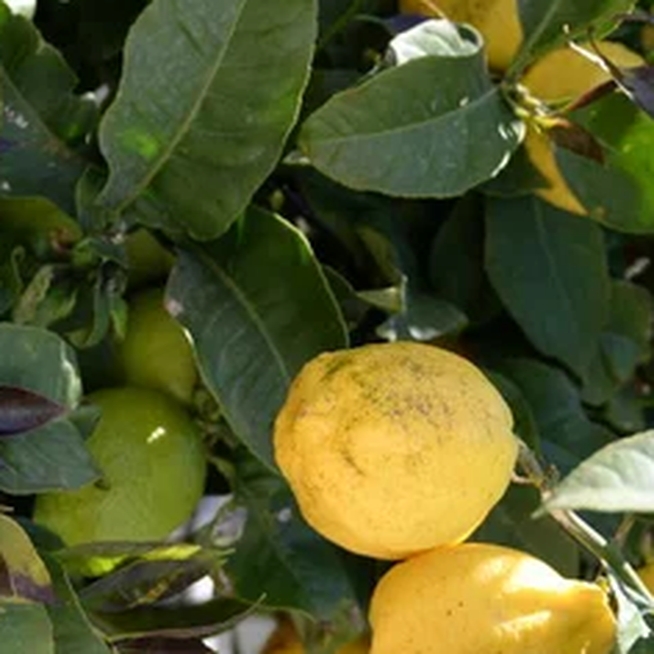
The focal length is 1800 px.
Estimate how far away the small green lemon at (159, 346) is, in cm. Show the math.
Edges: (153, 289), (182, 402)
Real size ≈ 4.5 cm
Size in pixels = √((182 − 153)² + (402 − 289)²) = 117 px
Depth = focal length × real size / size in pixels = 1800 × 4.5 / 117 = 69.2 cm
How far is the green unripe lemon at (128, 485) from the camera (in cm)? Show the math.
Edges: (37, 497), (202, 497)
Real size ≈ 6.1 cm
Size in pixels = 202 − 37 = 165 px
Depth = focal length × real size / size in pixels = 1800 × 6.1 / 165 = 66.5 cm
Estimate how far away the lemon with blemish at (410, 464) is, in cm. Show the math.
Edges: (272, 450), (519, 450)
Real size ≈ 8.5 cm
Size in pixels = 519 − 272 = 247 px
Depth = focal length × real size / size in pixels = 1800 × 8.5 / 247 = 61.9 cm
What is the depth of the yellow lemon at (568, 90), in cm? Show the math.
Edges: (607, 41), (547, 201)
Real size ≈ 6.8 cm
Size in pixels = √((607 − 547)² + (201 − 41)²) = 171 px
Depth = focal length × real size / size in pixels = 1800 × 6.8 / 171 = 71.6 cm
